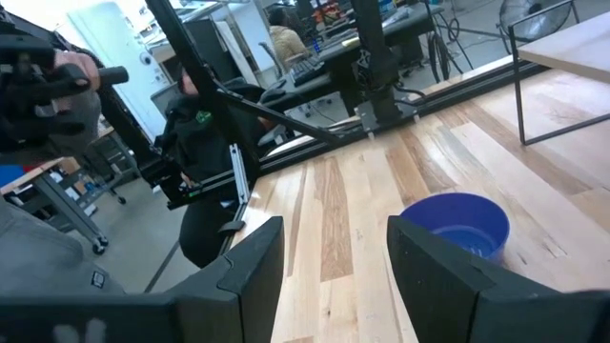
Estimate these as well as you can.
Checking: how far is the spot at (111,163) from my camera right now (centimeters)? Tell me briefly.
Seen from the camera, the spot at (111,163) lies at a depth of 374.8 cm.
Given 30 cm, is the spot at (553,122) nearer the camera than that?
no
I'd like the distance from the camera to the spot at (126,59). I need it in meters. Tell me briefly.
The spot at (126,59) is at a depth of 3.570 m.
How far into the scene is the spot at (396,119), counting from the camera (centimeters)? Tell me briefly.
The camera sees the spot at (396,119) at a depth of 68.6 cm.
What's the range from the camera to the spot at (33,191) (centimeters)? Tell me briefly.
The z-distance from the camera to the spot at (33,191) is 295.7 cm.
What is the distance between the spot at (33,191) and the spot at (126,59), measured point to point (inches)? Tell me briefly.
The spot at (33,191) and the spot at (126,59) are 66.9 in apart.
